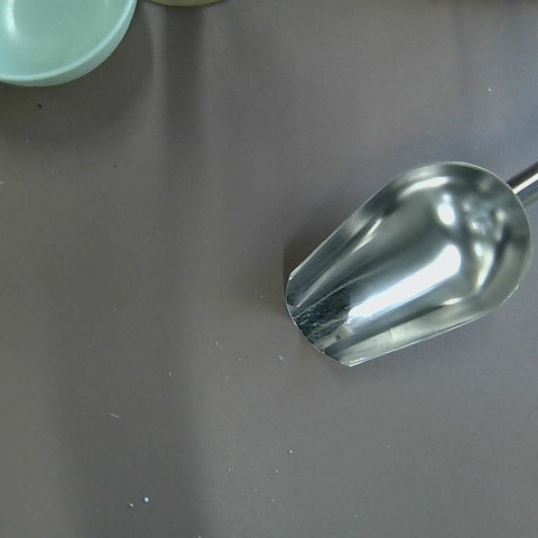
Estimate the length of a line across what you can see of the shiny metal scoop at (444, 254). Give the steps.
Physical size ≈ 10.0 cm
Edges: (409, 170), (471, 319)
Apparent size = √((471 − 409)² + (319 − 170)²) = 161 px
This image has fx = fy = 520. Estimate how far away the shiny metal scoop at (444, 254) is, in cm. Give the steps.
Depth = focal length × physical size ÷ apparent size = 520 × 10.0 ÷ 161 = 32.3 cm
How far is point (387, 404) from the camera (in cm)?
34.6
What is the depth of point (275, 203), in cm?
34.8
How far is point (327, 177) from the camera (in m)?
0.347
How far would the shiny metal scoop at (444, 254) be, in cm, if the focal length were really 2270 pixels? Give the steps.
Depth = focal length × physical size ÷ apparent size = 2270 × 10.0 ÷ 161 = 141.0 cm
